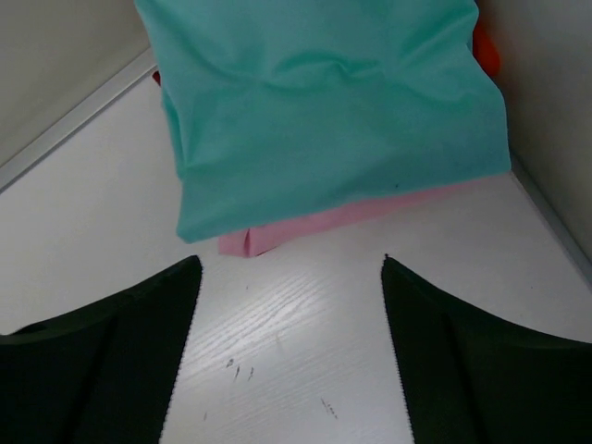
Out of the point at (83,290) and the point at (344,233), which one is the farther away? The point at (83,290)
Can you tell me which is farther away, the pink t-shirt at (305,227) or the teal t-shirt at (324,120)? The pink t-shirt
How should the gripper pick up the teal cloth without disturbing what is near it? Pinch only the teal layer gently and lift it slowly, so the pink cloth beneath isn't dragged along.
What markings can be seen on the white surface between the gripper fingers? It has a few small dark scuff marks and some faint streaks.
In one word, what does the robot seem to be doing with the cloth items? Stacking
